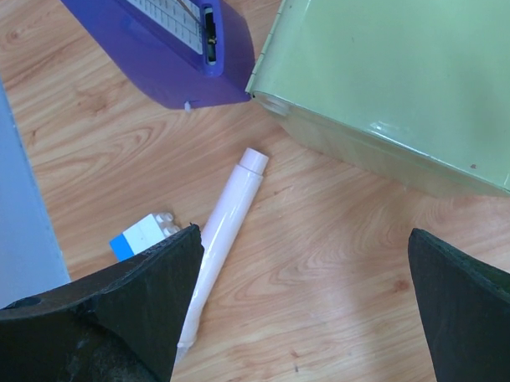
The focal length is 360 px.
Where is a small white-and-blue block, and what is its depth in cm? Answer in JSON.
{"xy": [141, 234], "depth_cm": 36.8}
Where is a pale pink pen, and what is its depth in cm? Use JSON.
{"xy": [227, 230], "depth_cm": 36.2}
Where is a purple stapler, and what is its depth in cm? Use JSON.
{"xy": [172, 33], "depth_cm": 28.4}
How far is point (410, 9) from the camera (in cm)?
17.7
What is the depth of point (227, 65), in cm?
33.4
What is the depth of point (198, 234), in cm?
14.4
